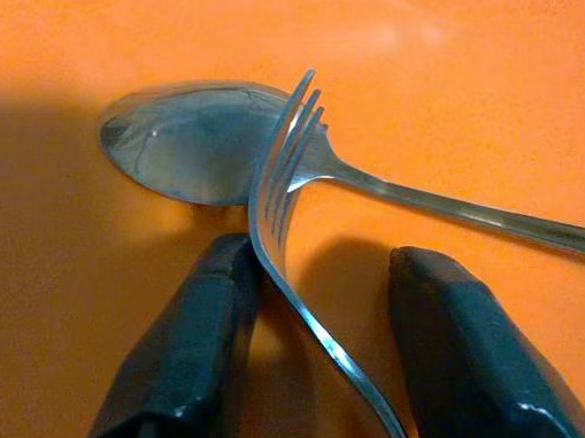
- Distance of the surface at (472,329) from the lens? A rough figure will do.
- It's 7cm away.
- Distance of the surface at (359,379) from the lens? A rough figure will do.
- It's 8cm away.
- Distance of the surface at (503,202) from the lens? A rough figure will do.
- It's 12cm away.
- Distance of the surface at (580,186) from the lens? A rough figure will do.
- It's 12cm away.
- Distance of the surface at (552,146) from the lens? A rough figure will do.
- It's 12cm away.
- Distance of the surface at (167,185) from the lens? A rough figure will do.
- It's 11cm away.
